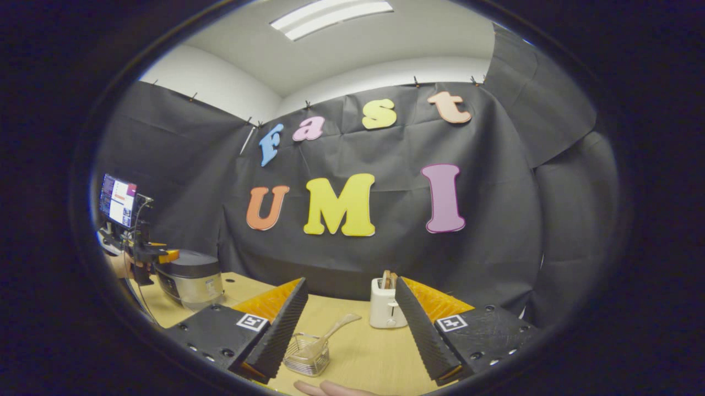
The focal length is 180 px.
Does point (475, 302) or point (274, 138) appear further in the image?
point (274, 138)

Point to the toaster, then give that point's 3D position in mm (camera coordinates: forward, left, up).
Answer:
(383, 311), at (430, -91, -304)

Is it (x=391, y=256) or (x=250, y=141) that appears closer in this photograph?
(x=391, y=256)

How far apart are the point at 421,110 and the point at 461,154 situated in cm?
36.0

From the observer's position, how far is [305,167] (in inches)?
37.88

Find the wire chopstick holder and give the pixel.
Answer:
[306, 355]

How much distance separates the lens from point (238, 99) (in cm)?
157.2

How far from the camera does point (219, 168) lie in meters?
1.174

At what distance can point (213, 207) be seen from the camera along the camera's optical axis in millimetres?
1110

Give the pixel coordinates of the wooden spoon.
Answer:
(330, 329)

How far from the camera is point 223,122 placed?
1183 millimetres

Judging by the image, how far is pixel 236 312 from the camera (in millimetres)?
69

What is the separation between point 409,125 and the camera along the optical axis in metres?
0.750

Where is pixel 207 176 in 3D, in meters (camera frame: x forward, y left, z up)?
(1.082, 1.146, 0.348)

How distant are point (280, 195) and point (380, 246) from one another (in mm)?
666

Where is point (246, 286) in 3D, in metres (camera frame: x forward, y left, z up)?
(0.765, 0.551, -0.434)

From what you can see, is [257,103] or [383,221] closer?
[383,221]

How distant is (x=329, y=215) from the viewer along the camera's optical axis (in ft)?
2.701

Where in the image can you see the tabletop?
[374, 352]

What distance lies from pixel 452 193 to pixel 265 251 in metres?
0.986

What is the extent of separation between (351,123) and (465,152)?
0.634 meters
